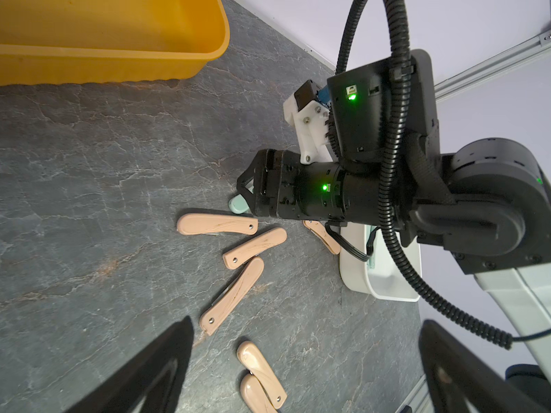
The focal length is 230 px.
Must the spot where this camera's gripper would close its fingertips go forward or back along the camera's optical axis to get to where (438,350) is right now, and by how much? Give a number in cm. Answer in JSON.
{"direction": "back", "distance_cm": 1.8}

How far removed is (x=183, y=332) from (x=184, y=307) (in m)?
0.183

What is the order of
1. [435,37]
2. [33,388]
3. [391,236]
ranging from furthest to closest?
[435,37]
[33,388]
[391,236]

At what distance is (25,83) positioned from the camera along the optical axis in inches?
8.32

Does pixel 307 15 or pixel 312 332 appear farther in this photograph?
pixel 307 15

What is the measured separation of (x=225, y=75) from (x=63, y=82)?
0.583 feet

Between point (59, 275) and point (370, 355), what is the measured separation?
0.491m

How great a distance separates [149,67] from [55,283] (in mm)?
193

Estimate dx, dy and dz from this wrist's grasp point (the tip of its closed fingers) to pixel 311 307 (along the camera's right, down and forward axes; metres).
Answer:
(0.049, 0.102, 0.274)

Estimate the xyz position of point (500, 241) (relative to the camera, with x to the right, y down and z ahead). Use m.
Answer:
(0.109, 0.016, 0.102)

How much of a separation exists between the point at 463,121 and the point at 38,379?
35.27 inches

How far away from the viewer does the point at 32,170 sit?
0.208 meters

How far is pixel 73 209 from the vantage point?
219 mm

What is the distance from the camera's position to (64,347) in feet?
0.667

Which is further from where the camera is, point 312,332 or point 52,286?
point 312,332

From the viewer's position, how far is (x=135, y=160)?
0.827ft

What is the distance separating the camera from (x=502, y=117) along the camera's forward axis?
21.38 inches

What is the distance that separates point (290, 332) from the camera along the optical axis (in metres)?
0.337

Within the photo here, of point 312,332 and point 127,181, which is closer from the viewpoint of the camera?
point 127,181

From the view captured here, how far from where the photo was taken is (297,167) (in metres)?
0.196

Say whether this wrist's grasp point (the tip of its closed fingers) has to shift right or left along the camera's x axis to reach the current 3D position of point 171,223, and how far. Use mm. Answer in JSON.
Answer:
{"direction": "left", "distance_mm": 120}

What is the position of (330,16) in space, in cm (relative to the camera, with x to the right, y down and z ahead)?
(10.7, -33.9, 43.0)

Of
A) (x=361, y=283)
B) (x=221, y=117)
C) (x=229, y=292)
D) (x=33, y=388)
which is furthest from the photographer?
(x=361, y=283)

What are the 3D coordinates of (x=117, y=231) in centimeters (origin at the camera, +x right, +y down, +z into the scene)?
(-14.7, 2.2, 23.4)

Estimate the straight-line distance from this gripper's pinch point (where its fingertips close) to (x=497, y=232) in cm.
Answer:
10.4

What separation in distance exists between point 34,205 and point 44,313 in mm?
80

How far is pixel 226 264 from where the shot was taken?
28.9cm
